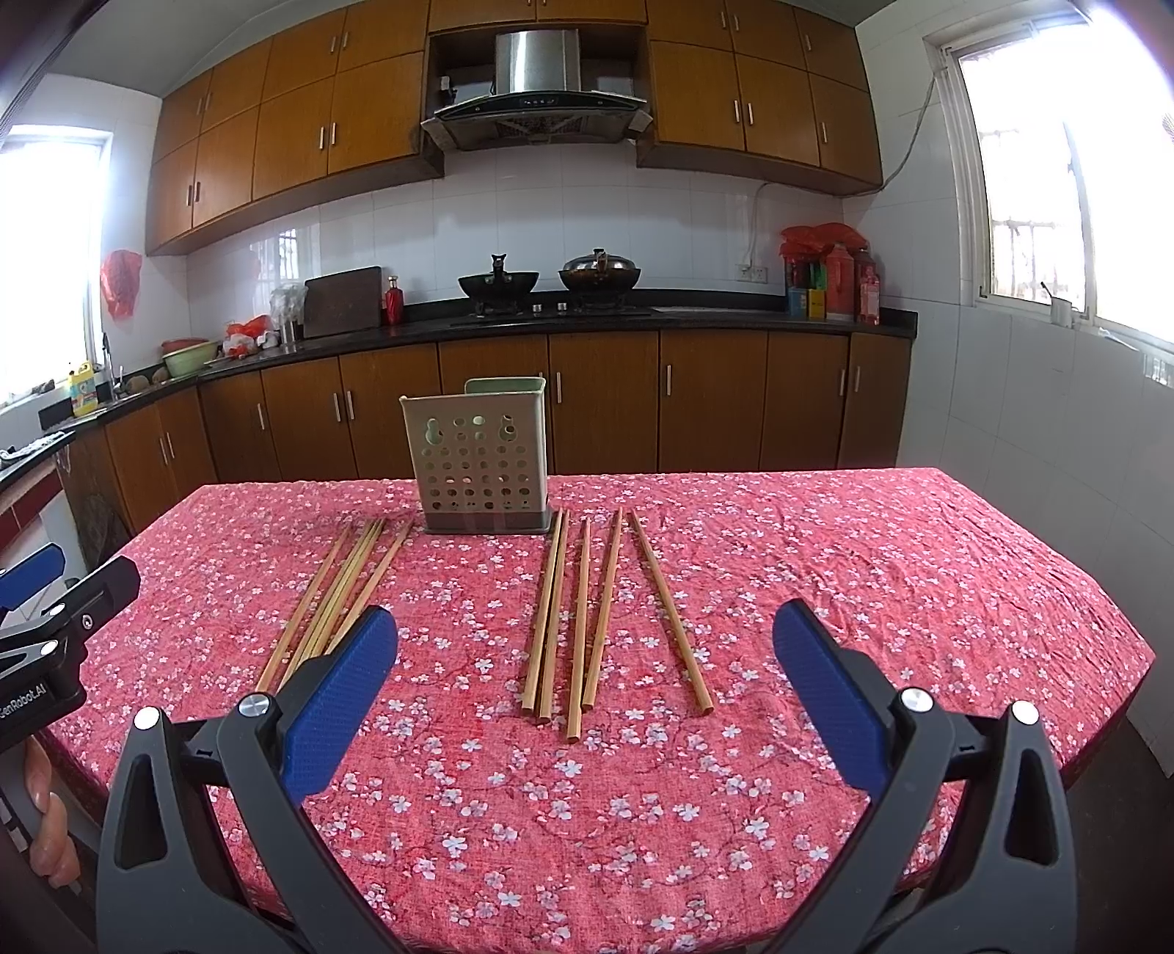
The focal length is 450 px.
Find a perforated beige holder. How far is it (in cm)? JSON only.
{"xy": [478, 445], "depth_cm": 40.4}
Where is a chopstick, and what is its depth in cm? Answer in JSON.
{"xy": [666, 597], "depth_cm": 33.7}
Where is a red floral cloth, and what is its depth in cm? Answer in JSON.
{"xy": [679, 829], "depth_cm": 16.7}
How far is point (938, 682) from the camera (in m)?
0.220
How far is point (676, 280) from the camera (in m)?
1.924
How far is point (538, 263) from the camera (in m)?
1.852
